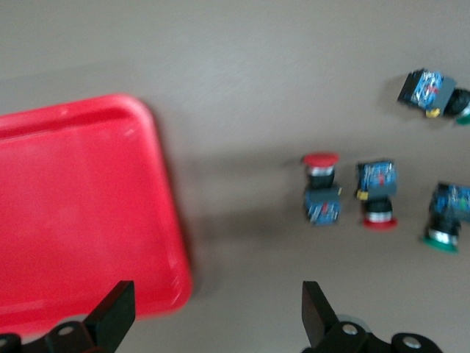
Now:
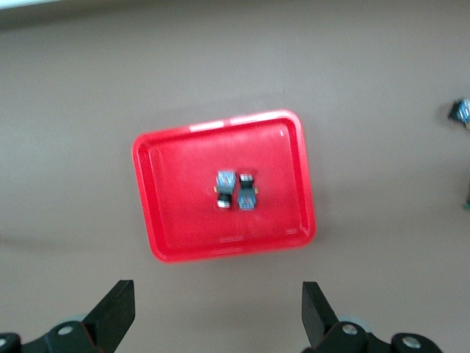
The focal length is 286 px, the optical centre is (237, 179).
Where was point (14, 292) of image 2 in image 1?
out of view
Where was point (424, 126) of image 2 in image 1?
[361, 115]
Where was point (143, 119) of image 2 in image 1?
out of view
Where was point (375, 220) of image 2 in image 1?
[287, 264]
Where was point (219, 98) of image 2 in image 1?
[13, 71]
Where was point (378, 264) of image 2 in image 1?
[294, 324]
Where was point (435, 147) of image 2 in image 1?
[377, 150]
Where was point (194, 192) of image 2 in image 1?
out of view
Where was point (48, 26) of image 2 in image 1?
out of view
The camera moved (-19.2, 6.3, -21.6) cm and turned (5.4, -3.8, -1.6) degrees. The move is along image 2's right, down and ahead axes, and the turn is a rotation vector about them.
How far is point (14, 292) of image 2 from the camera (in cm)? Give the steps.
Same point in image 1: out of view, so can't triangulate
Depth ≈ 65.1 cm
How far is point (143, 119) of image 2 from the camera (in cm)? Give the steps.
Same point in image 1: out of view, so can't triangulate
Depth ≈ 57.7 cm
